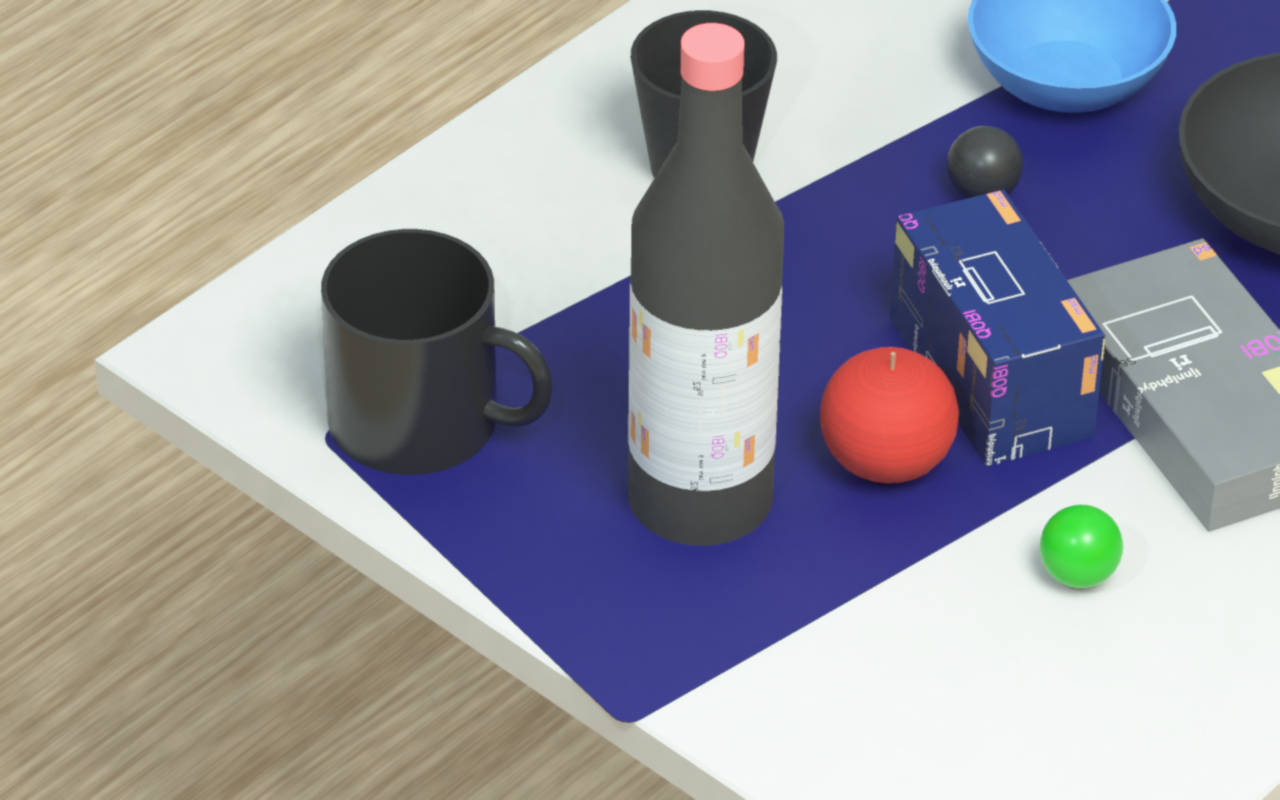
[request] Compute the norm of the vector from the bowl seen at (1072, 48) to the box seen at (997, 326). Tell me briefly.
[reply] They're about 1.1 ft apart.
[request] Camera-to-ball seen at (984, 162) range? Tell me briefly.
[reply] 8.1 ft.
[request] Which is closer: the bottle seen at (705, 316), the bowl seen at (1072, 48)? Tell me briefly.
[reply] the bottle
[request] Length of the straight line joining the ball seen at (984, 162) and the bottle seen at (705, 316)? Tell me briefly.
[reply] Best guess: 1.1 ft.
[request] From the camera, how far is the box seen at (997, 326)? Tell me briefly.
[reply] 7.6 ft from the camera.
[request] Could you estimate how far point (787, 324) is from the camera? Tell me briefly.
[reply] It's roughly 8.0 ft from the lens.
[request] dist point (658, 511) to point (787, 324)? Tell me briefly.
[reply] 0.6 ft or so.
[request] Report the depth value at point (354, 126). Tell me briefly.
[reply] Approximately 12.0 ft.
